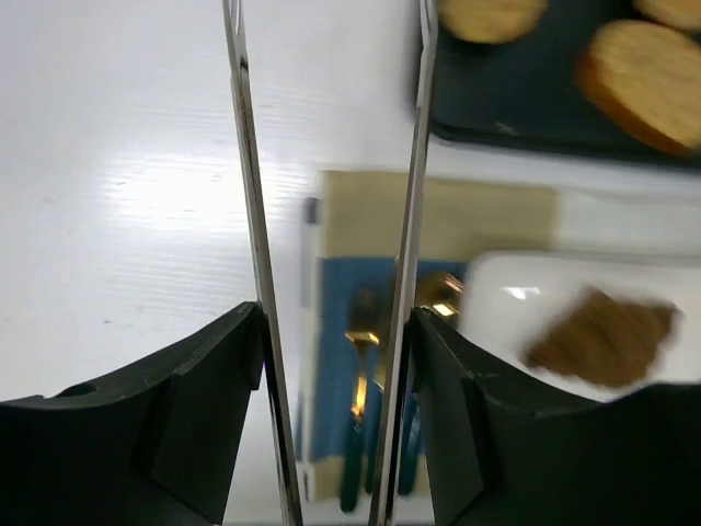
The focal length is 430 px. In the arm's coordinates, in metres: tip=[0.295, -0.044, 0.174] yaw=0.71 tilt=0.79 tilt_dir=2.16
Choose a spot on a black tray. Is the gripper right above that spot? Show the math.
Black tray: at (509, 95)
Where the gripper would land: (317, 267)
Error right in the picture ≈ 0.142 m
Error up in the picture ≈ 0.126 m
Picture right, in the arm's axes = (cos(yaw), sin(yaw)) = (cos(0.71), sin(0.71)) = (0.758, 0.652)
Picture up, in the arm's axes = (-sin(yaw), cos(yaw)) = (-0.652, 0.758)
Move = error right × picture right + error up × picture up = 0.142 × (0.758, 0.652) + 0.126 × (-0.652, 0.758) = (0.025, 0.188) m
Goal = tip + move = (0.295, -0.044) + (0.025, 0.188) = (0.320, 0.144) m
Distance to move = √(0.025² + 0.188²) = 0.190 m
Lined up (within 0.02 m)? 0.190 ≥ 0.02, so no
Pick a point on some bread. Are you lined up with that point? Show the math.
Bread: at (639, 71)
Where the gripper would land: (317, 267)
Error right in the picture ≈ 0.227 m
Error up in the picture ≈ 0.140 m
Picture right, in the arm's axes = (cos(yaw), sin(yaw)) = (cos(0.71), sin(0.71)) = (0.758, 0.652)
Picture up, in the arm's axes = (-sin(yaw), cos(yaw)) = (-0.652, 0.758)
Move = error right × picture right + error up × picture up = 0.227 × (0.758, 0.652) + 0.140 × (-0.652, 0.758) = (0.081, 0.254) m
Goal = tip + move = (0.295, -0.044) + (0.081, 0.254) = (0.376, 0.210) m
Distance to move = √(0.081² + 0.254²) = 0.267 m
Lined up (within 0.02 m)? 0.267 ≥ 0.02, so no
